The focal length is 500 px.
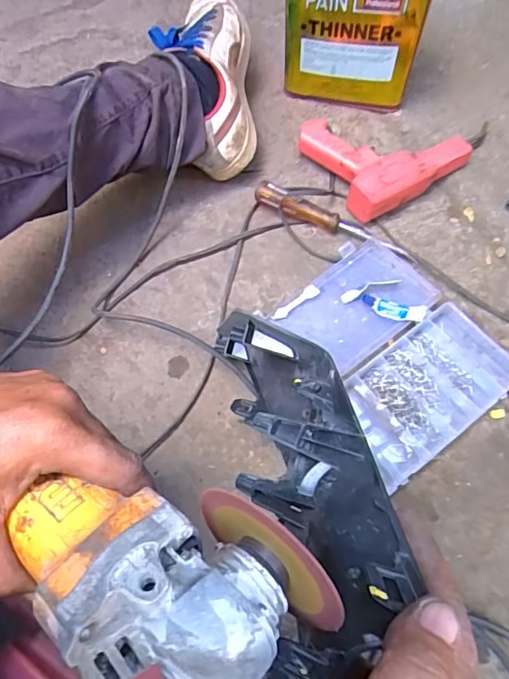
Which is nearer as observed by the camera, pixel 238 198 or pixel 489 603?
pixel 489 603

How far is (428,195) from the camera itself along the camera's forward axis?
25.18 inches

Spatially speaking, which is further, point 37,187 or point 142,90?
point 142,90

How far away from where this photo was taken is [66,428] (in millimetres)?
242

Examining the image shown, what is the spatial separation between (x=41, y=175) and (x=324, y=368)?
0.318 metres

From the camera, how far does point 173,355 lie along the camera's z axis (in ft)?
1.791

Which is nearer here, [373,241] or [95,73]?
[95,73]

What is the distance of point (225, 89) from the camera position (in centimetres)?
57.3

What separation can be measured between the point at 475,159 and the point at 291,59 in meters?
0.278

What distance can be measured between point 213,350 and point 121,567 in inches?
12.54

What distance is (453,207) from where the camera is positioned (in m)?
0.634

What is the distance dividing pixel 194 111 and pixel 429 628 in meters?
0.524

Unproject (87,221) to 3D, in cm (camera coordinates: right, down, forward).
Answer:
(-21.9, -15.5, 63.6)

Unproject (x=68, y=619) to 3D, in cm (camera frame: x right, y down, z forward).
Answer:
(-7.4, 11.1, 19.6)

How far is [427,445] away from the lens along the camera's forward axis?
506 millimetres

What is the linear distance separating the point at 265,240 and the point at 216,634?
476mm

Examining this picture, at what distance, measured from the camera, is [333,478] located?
294 mm

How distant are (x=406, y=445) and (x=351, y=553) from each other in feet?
0.884

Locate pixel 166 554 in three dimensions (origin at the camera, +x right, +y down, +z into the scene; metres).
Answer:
(-0.039, 0.094, 0.219)

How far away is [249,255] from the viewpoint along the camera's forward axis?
60.0 centimetres

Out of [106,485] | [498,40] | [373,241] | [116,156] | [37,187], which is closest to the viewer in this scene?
[106,485]

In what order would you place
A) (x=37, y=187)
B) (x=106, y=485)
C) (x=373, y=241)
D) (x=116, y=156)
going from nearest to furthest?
1. (x=106, y=485)
2. (x=37, y=187)
3. (x=116, y=156)
4. (x=373, y=241)

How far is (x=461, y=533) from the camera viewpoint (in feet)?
1.576
